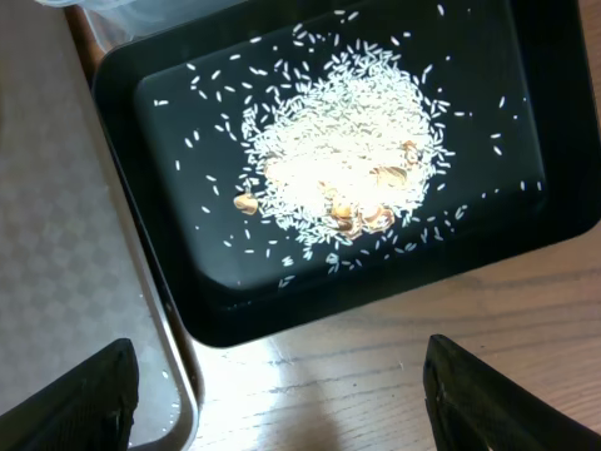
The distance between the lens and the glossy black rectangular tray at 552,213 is 0.29m.
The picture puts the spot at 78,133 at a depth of 0.26m.
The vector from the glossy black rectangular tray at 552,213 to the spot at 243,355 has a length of 0.24m.
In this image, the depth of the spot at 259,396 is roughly 0.31m.
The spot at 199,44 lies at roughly 0.25m from the camera.
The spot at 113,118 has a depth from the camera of 0.23m.
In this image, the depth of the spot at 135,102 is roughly 0.25m.
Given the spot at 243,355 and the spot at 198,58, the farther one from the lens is the spot at 243,355.
